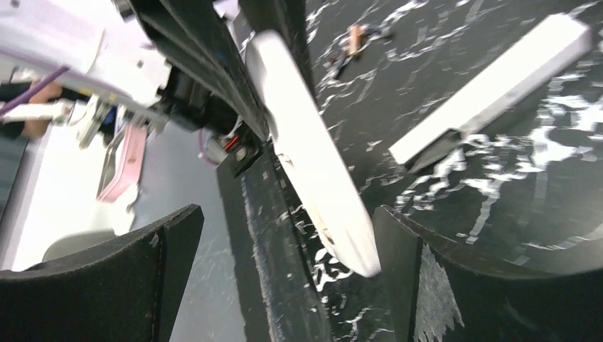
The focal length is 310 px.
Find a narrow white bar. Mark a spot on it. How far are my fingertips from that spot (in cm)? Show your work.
Where the fingertips would meet: pixel (285, 210), depth ≈ 14.9 cm
Narrow white bar: pixel (555, 43), depth ≈ 21.3 cm
Forward = object depth - fingertip depth = 21.3 - 14.9 = 6.4 cm
Right of the fingertips ≈ 18.5 cm
Down from the fingertips ≈ -10.9 cm
Straight-line distance = sqrt(forward^2 + right^2 + down^2) = sqrt(6.4^2 + 18.5^2 + (-10.9)^2) = 22.4 cm
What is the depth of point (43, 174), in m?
2.091
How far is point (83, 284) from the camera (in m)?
0.067
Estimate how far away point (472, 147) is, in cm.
25.9
